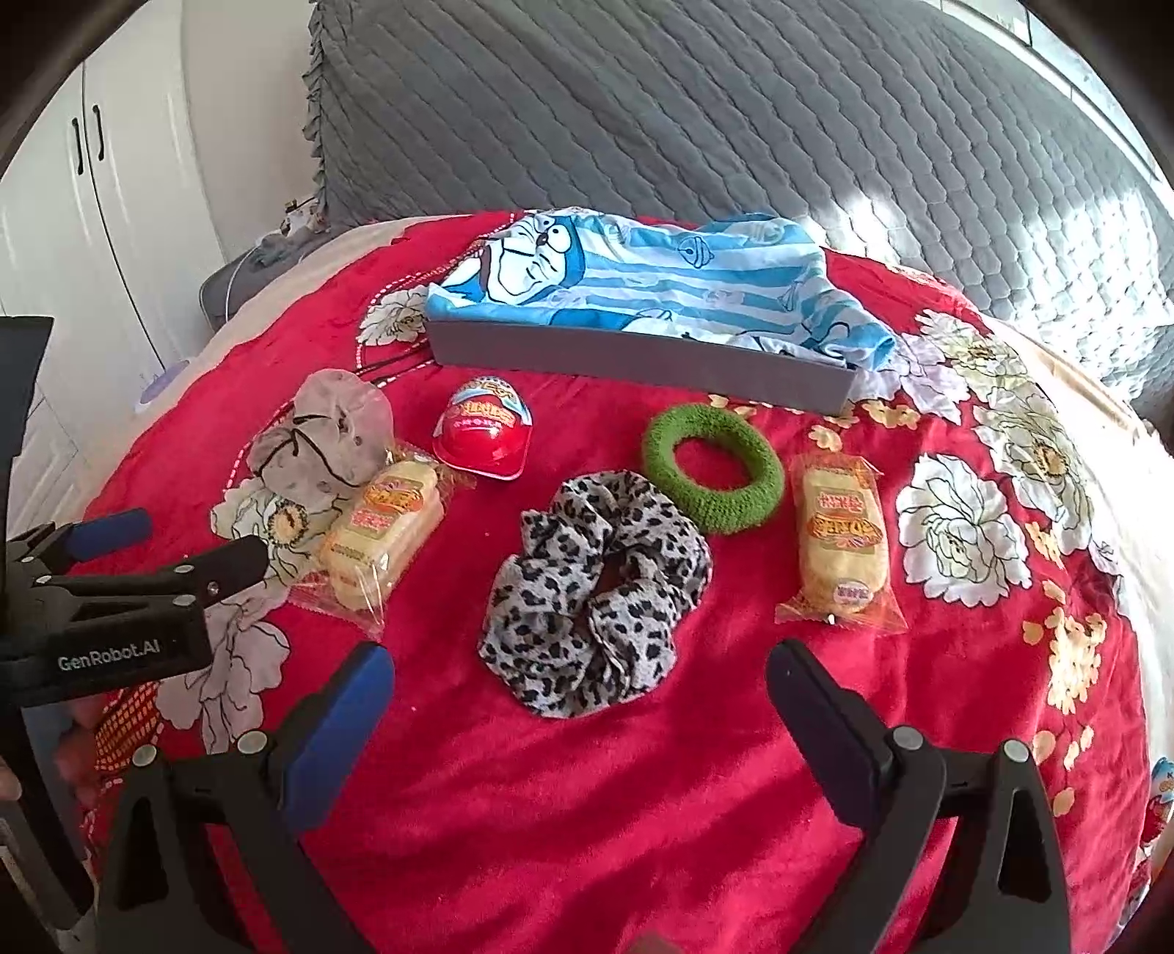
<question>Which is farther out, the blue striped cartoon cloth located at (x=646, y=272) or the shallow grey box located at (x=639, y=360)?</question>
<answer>The blue striped cartoon cloth.</answer>
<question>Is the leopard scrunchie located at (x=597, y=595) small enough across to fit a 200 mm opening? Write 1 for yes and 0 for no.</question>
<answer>1</answer>
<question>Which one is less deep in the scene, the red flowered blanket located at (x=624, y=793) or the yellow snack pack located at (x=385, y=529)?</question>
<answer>The red flowered blanket.</answer>
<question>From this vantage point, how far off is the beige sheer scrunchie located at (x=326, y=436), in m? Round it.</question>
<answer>0.22 m.</answer>
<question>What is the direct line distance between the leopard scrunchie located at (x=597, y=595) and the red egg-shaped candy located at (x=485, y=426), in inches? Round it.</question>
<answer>4 in.</answer>
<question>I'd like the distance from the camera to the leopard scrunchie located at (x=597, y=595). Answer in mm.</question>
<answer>174 mm.</answer>
